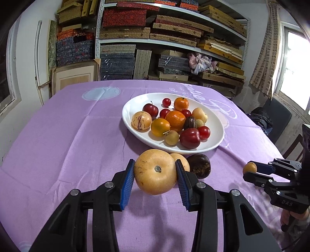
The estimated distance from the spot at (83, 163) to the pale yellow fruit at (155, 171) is 16 centimetres.
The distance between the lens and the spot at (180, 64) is 121 centimetres.
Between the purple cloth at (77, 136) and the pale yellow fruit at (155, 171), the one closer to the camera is the pale yellow fruit.
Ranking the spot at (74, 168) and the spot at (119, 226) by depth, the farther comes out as the spot at (74, 168).
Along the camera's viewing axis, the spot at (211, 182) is 19 centimetres out.
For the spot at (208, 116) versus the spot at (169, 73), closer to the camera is the spot at (208, 116).
